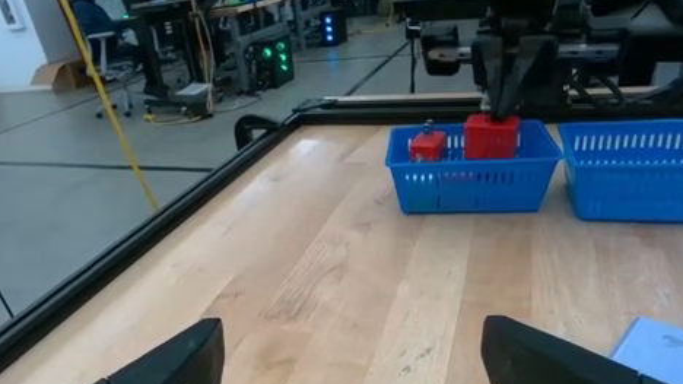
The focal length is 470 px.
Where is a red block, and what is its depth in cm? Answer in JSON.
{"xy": [489, 135], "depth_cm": 43.4}
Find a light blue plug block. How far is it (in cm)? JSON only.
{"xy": [674, 355], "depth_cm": 23.6}
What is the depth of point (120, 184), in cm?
300.3
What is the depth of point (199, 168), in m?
3.106
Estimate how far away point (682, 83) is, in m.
0.573
